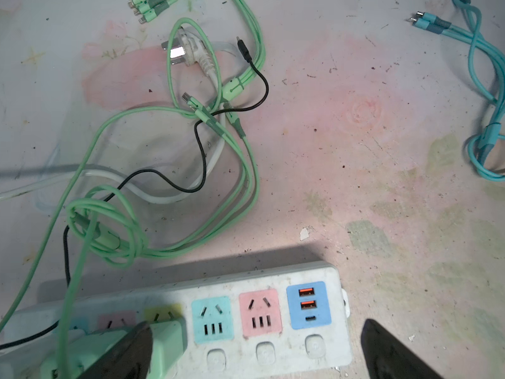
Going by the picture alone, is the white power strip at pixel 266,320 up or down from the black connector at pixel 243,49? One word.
Down
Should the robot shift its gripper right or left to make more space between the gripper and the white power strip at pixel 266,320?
Left
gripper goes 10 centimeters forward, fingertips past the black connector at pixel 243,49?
No
